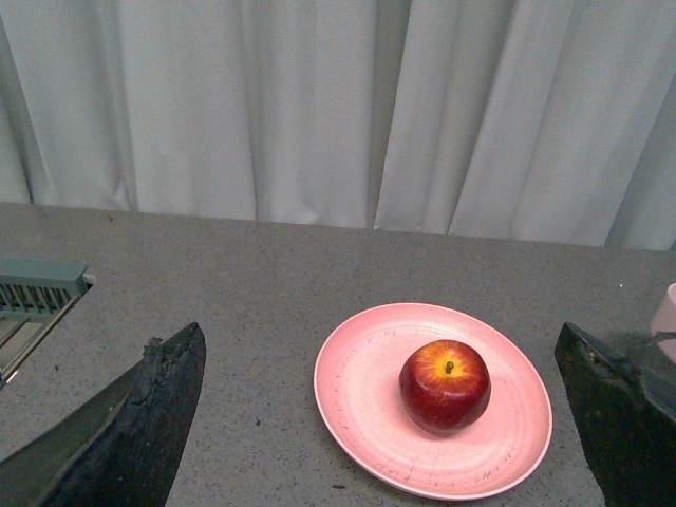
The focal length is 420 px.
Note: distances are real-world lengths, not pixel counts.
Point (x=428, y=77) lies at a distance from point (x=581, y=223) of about three hundred fifty-six millimetres.
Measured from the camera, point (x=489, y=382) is three hundred sixty-seven millimetres away.
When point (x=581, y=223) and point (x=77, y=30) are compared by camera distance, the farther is point (x=581, y=223).
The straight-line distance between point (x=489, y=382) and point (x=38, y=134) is seven hundred thirty-seven millimetres.
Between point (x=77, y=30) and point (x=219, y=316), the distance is four hundred fifty-four millimetres.
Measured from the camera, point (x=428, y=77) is five hundred seventy-four millimetres away.
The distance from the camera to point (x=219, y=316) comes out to five hundred twenty-one millimetres.
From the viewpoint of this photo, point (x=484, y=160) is six hundred twenty-eight millimetres away.
